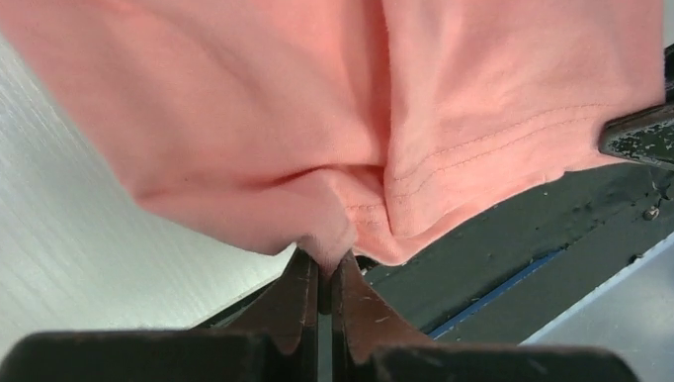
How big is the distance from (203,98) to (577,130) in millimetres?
141

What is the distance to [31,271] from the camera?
128 millimetres

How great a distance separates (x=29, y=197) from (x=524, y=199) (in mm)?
206

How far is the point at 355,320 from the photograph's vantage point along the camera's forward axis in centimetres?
8.2

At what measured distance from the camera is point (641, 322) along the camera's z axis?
0.332 meters

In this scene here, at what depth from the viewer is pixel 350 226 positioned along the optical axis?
14.5 centimetres

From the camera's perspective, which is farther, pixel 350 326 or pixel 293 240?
pixel 293 240

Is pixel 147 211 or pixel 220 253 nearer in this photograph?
pixel 147 211

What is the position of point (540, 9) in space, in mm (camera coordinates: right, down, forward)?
(69, -61, 147)

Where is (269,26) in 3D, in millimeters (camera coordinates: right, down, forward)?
(-20, -47, 123)

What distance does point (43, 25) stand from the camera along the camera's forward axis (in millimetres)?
101

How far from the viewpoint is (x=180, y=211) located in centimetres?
12.9

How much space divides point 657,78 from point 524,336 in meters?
0.166

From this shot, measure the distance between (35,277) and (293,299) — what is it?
0.302ft

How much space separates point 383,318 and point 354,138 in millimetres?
72

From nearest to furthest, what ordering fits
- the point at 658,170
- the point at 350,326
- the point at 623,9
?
the point at 350,326, the point at 623,9, the point at 658,170

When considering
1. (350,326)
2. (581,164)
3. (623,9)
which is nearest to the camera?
(350,326)

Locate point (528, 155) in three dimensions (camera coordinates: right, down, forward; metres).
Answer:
(0.076, -0.014, 0.172)

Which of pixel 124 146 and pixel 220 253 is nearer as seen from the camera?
pixel 124 146

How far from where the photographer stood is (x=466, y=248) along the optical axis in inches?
8.33

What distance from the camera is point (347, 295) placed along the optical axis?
96mm

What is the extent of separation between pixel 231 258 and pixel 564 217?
18.0 centimetres

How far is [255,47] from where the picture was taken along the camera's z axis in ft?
0.401
